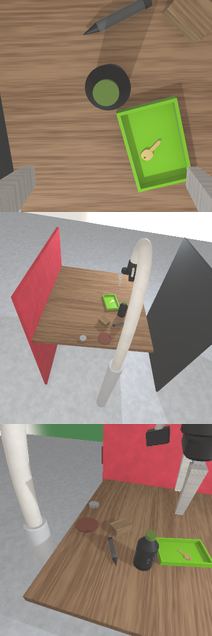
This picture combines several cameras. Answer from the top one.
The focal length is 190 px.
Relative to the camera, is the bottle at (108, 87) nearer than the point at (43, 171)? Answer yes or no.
yes
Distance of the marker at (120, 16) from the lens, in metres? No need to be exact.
0.30 metres
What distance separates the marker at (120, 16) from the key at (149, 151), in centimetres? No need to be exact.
25 centimetres
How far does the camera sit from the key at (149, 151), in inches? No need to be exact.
14 inches
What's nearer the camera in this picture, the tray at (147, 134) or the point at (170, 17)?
the point at (170, 17)
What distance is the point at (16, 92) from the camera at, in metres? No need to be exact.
0.36 metres
